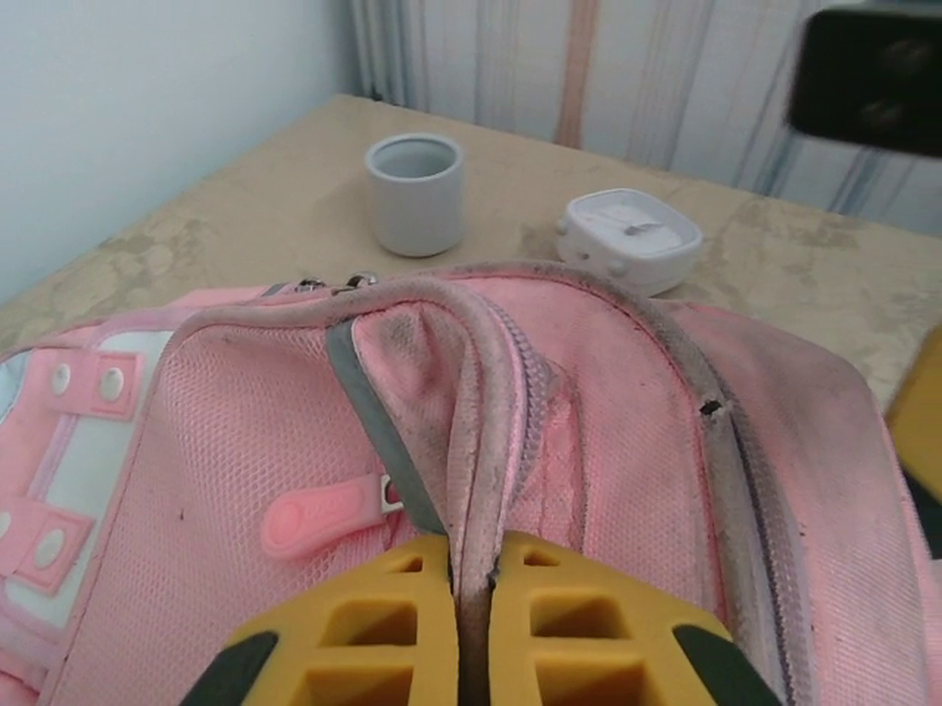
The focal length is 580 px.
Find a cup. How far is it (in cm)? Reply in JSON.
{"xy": [414, 191], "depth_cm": 42.4}
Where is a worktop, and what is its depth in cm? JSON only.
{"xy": [295, 206], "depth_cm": 52.8}
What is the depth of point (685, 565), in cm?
10.3
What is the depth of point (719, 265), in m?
0.470
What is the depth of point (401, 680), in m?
0.058
